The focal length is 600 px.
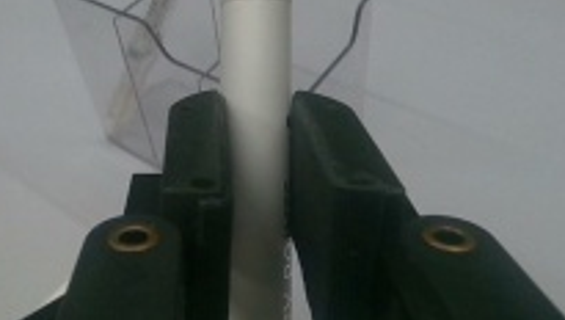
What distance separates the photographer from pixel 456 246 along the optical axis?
71mm

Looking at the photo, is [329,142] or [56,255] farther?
[56,255]

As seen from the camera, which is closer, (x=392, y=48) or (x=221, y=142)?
(x=221, y=142)

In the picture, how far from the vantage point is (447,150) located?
0.31 meters

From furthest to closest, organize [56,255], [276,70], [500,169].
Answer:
[500,169] > [56,255] > [276,70]

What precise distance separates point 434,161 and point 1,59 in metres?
0.27

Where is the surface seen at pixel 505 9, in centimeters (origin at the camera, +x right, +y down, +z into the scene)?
(13.4, -9.2, 38.0)

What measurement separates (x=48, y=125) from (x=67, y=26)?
0.293ft

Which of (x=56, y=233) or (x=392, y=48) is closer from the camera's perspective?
(x=56, y=233)

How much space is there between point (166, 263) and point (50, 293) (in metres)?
0.22

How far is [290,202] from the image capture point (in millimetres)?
94

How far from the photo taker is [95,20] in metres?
0.24

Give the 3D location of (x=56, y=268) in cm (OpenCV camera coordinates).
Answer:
(-10.3, 5.0, 26.7)

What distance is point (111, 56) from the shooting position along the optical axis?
25.3cm

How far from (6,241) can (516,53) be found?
0.952 ft

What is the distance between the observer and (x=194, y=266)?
7.3cm

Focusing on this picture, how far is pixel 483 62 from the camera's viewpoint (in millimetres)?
349

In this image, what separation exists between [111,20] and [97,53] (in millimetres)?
32

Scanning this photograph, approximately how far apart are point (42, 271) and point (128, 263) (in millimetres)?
227

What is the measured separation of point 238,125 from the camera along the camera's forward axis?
0.09 metres

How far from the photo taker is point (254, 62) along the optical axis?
0.280 ft

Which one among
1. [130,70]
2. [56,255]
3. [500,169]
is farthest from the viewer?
[500,169]

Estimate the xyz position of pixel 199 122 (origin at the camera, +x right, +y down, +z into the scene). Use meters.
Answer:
(-0.012, -0.005, 0.085)
